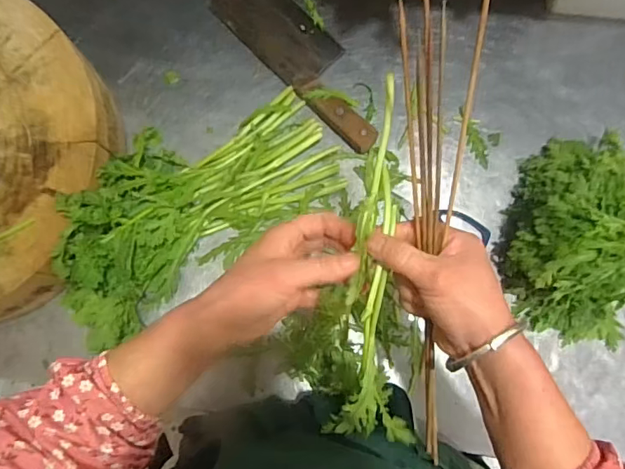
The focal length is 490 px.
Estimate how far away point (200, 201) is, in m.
0.542
